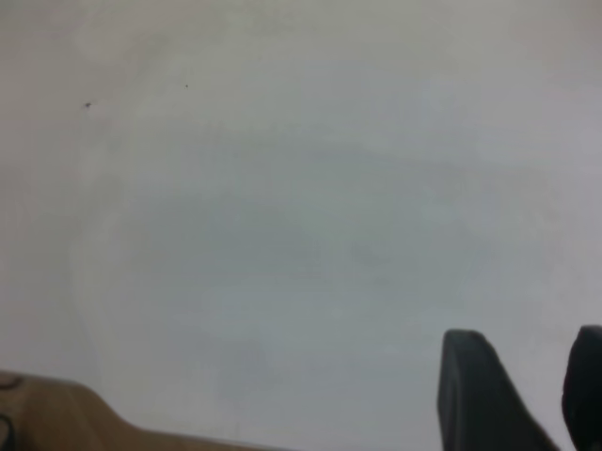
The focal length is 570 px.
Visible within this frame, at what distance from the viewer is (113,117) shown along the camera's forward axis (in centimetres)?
51.7

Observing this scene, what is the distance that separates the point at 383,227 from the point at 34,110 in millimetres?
330

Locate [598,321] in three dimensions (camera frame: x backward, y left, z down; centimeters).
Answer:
(-43.0, -22.6, 6.8)

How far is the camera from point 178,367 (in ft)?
1.36

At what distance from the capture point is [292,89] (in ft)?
1.74

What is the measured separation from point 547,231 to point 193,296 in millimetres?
287

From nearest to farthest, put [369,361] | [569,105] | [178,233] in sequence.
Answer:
[369,361] → [178,233] → [569,105]

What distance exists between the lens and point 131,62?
54.7 cm

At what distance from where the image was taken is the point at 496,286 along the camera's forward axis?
1.454 ft

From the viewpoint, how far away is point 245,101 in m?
0.53

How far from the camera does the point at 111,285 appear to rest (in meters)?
0.45

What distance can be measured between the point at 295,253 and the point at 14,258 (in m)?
0.22

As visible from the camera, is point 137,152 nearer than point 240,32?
Yes

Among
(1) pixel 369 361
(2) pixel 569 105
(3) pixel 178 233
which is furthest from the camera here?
(2) pixel 569 105

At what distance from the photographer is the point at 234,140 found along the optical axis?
506 millimetres

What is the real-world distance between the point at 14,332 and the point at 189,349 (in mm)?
131

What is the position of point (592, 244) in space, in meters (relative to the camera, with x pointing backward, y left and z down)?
(-0.459, -0.235, 0.011)

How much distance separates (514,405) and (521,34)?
550 millimetres

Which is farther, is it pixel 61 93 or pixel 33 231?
pixel 61 93

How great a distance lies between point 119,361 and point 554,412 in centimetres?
30.9

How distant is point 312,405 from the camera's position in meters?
0.40

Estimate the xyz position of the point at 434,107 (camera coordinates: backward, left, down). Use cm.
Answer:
(-52.2, -12.5, -11.2)

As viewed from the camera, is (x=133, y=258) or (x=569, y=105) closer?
(x=133, y=258)
